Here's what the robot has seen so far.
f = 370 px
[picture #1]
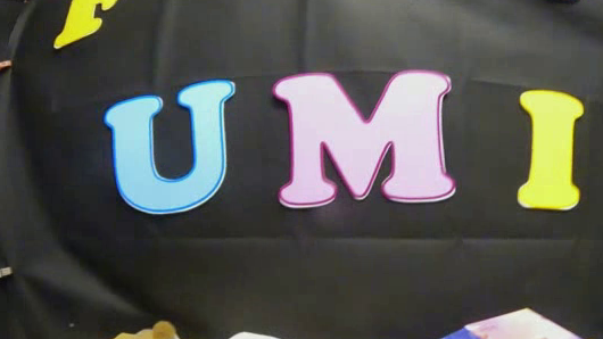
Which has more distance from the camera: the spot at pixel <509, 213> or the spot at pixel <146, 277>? It's the spot at pixel <146, 277>.
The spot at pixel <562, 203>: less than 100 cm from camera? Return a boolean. True
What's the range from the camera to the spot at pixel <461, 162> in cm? Approximately 73.4 cm.
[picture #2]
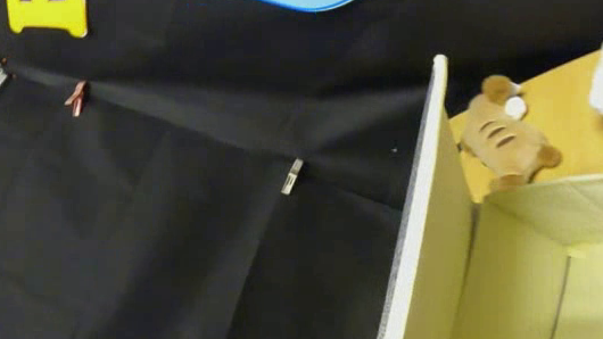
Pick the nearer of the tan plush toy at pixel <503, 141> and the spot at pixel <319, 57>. That's the tan plush toy at pixel <503, 141>.
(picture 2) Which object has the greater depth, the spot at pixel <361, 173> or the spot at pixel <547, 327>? That's the spot at pixel <361, 173>.
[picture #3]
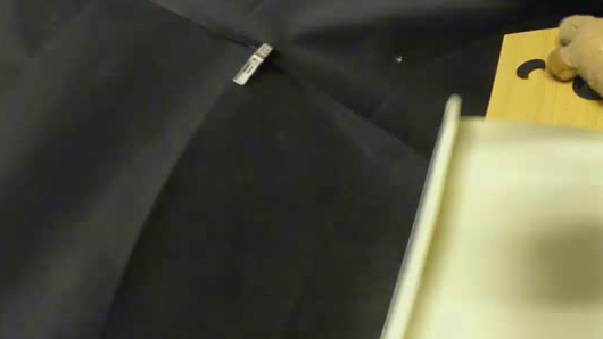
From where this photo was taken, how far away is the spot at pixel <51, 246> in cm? Roughly 52.2 cm.
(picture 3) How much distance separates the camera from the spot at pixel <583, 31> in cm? Close to 34.2 cm.
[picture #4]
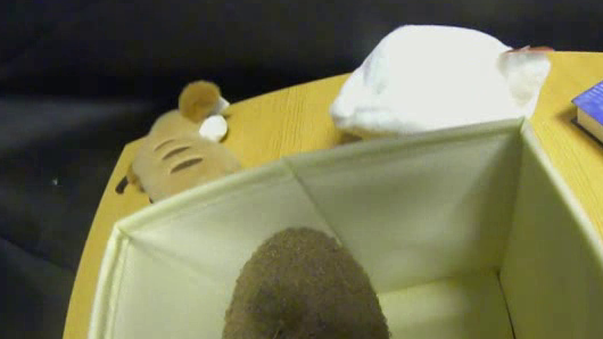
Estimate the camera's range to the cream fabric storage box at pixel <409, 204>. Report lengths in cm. It's 17.4 cm away.
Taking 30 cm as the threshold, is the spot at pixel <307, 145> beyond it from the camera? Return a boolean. True
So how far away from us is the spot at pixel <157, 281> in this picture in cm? Somewhere near 16.5 cm.
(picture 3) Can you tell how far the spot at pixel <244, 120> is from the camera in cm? Maybe 69.3 cm.
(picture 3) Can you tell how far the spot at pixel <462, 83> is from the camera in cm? The camera is 71.5 cm from the spot at pixel <462, 83>.
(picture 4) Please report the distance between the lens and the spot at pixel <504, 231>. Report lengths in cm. I'd say 18.8 cm.
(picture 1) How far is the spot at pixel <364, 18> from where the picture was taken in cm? 76.3 cm from the camera.
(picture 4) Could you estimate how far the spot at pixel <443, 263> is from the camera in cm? Estimated at 21.8 cm.
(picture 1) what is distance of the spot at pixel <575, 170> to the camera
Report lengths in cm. It's roughly 69.5 cm from the lens.
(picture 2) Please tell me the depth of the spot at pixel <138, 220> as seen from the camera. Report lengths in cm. The camera is 92.2 cm from the spot at pixel <138, 220>.
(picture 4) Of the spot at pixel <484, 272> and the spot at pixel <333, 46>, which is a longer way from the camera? It would be the spot at pixel <333, 46>.
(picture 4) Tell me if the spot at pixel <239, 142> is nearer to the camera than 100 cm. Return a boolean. True
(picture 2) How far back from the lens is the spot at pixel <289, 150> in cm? It's about 105.7 cm away.
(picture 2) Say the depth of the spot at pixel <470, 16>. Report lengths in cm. It's about 55.8 cm away.
